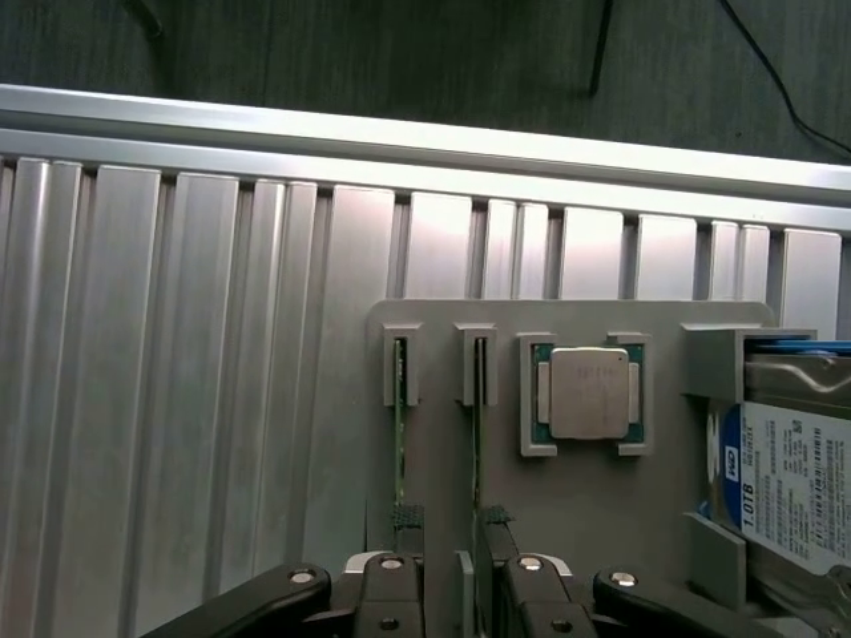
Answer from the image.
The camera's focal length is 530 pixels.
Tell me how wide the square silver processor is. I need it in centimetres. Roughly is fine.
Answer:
4 cm
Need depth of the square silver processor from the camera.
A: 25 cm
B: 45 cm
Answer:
A
